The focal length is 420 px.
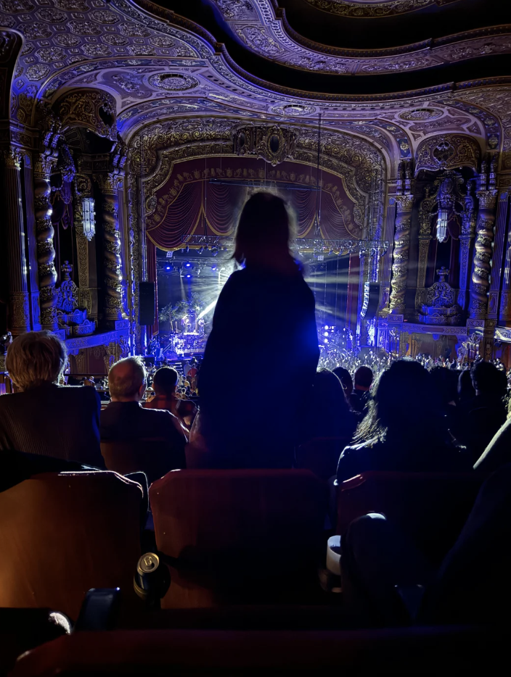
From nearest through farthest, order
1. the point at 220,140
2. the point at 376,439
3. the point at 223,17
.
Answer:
the point at 376,439 → the point at 223,17 → the point at 220,140

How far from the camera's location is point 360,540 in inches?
51.2

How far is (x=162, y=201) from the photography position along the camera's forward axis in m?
10.4

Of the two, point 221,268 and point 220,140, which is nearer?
point 220,140

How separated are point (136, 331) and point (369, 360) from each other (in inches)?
221

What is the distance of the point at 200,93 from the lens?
25.6 feet

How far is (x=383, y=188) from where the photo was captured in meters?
10.9

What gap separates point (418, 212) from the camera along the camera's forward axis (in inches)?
430

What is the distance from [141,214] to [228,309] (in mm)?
9474

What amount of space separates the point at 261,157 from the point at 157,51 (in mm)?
3854

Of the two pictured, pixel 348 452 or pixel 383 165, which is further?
pixel 383 165

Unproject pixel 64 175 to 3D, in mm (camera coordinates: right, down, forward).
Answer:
(-3600, -3067, 7992)

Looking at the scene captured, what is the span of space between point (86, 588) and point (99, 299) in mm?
8644

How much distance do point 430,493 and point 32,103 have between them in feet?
24.7

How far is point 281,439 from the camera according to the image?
160cm

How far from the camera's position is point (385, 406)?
6.20 feet

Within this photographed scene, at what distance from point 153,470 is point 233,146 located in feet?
30.3

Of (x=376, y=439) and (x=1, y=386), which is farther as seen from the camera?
(x=1, y=386)

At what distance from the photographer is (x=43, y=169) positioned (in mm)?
6770

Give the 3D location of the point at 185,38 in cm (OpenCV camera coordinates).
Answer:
(-90, -384, 543)

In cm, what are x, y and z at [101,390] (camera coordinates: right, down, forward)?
(-208, 70, 575)

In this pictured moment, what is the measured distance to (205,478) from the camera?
1.37m

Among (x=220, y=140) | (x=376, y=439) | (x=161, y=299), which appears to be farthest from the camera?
(x=161, y=299)
